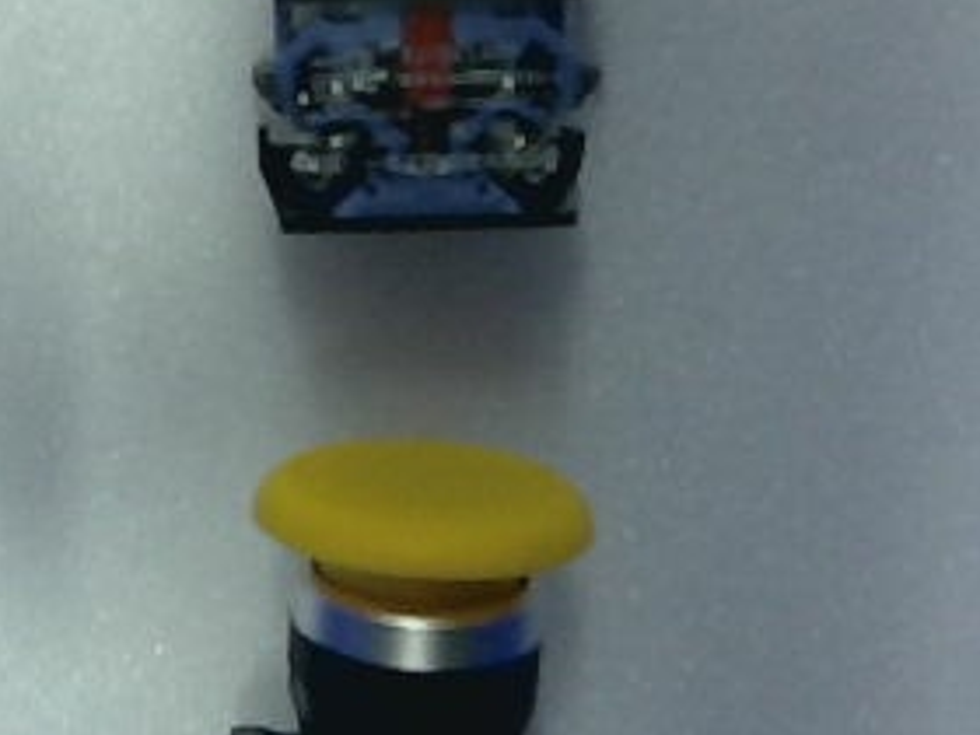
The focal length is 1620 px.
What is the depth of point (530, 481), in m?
0.20
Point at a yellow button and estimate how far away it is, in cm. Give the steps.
Location: (425, 509)
Edge pixels: (257, 512), (589, 512)
Apparent size = 589 − 257 = 332 px
Real size ≈ 4.0 cm
Distance from the camera = focal length × real size / apparent size = 1620 × 4.0 / 332 = 19.5 cm
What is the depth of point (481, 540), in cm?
18.3
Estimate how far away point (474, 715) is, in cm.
18.5
